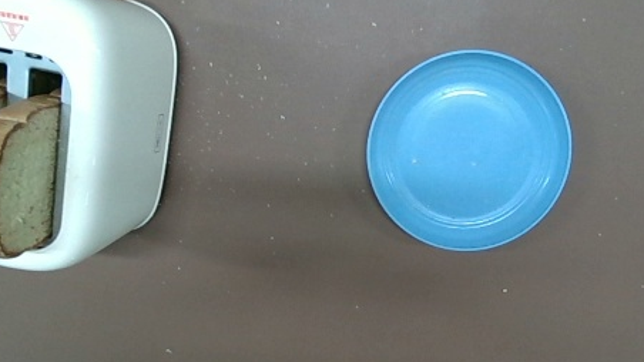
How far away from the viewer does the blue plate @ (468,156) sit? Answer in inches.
Close to 21.9 inches.
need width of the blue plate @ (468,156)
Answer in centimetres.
I'd estimate 19.7 centimetres.
